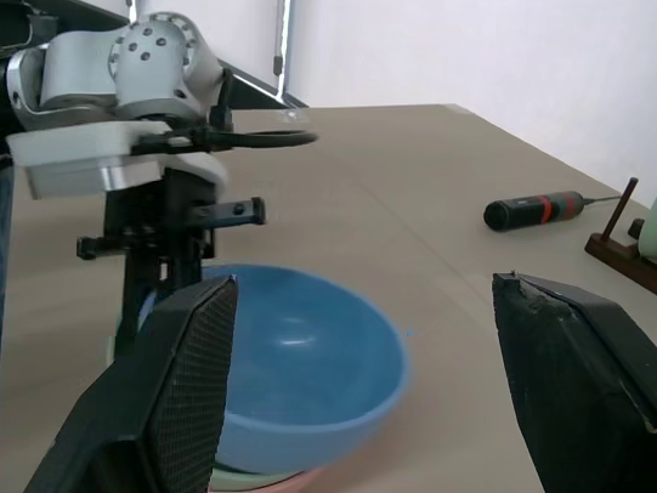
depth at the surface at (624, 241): 597mm
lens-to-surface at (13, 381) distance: 312mm
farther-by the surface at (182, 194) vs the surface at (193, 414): 185mm
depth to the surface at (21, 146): 218mm
